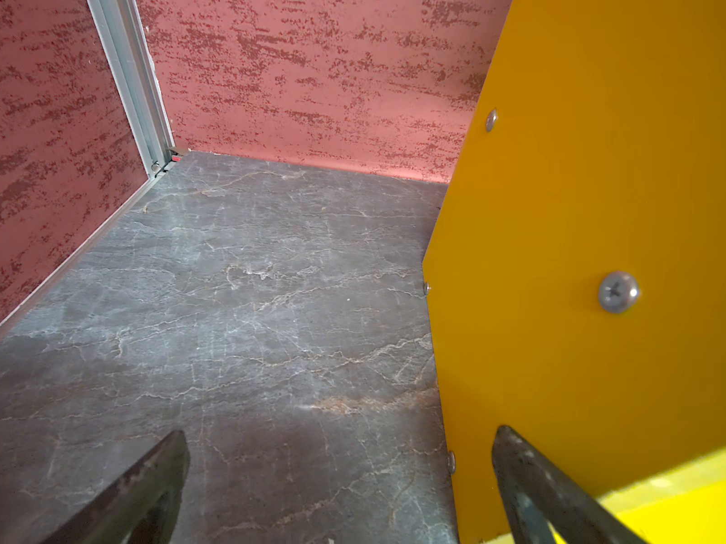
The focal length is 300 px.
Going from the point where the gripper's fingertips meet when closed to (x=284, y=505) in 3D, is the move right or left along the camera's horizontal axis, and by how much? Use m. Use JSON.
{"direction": "left", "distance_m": 0.033}

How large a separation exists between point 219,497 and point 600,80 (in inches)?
9.02

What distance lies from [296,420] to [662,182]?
0.616 ft

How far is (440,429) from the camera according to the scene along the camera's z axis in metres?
0.20

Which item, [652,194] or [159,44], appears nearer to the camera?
[652,194]

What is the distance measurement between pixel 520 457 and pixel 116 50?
0.49 m

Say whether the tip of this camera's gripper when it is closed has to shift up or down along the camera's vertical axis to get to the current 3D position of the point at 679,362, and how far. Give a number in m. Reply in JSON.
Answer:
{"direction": "up", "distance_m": 0.033}

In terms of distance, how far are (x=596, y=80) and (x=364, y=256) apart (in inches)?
8.36

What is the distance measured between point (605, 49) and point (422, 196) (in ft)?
0.94

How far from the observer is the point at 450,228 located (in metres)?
0.23

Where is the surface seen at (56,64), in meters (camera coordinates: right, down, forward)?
(-0.294, -0.185, 0.269)

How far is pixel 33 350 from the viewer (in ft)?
0.62

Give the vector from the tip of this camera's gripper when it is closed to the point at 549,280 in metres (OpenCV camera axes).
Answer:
(0.074, -0.047, 0.020)

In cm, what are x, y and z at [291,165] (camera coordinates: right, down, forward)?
(-9.6, -13.3, 40.4)

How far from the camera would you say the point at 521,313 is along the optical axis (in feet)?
0.42

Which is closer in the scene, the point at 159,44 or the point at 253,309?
the point at 253,309

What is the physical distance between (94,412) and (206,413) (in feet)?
0.21

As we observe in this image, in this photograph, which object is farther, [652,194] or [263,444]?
[263,444]

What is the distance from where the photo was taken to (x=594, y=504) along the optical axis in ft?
0.23

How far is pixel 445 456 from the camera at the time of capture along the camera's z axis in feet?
0.61

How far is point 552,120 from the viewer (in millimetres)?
125

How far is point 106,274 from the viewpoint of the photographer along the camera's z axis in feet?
0.78

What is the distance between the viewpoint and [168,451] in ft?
0.27

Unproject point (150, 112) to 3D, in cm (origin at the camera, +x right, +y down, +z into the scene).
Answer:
(-27.4, -19.3, 37.4)

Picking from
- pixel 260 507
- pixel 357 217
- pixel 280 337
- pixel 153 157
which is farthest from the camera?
pixel 153 157

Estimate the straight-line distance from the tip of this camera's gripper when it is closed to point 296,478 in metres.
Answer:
0.10

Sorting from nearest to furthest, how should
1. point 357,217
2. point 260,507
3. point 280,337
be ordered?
point 260,507, point 280,337, point 357,217
